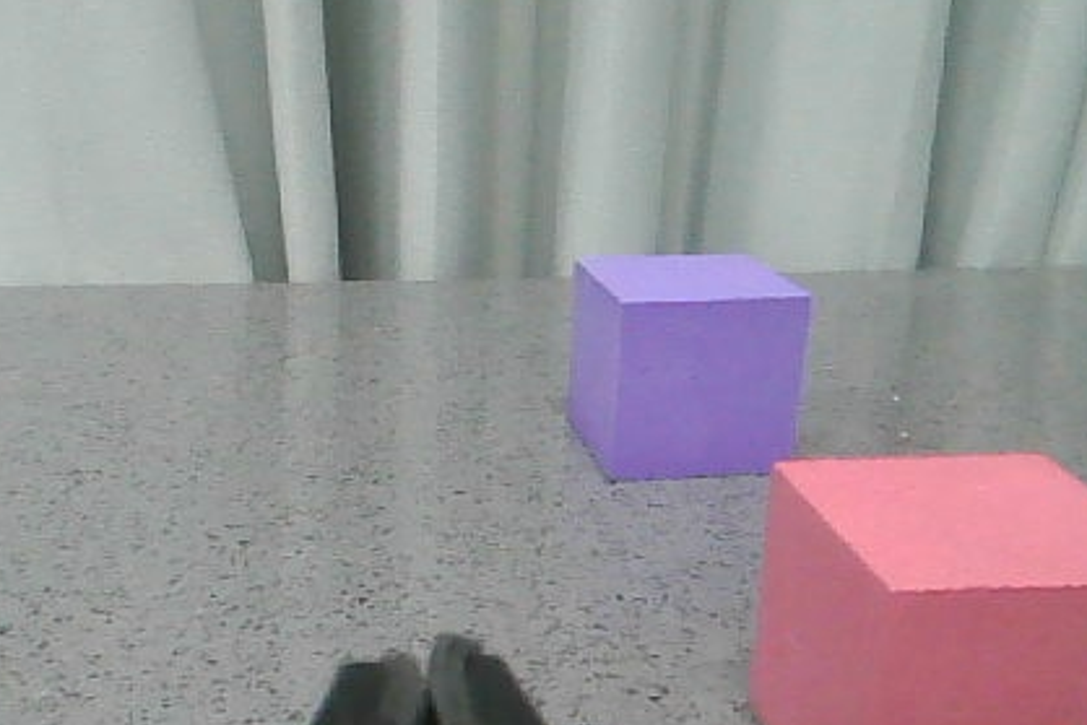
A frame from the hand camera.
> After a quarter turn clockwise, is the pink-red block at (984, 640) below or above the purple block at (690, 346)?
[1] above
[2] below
[2] below
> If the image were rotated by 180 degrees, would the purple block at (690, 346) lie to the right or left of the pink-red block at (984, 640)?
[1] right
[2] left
[1] right
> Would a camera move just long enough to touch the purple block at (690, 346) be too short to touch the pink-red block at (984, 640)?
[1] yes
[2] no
[2] no
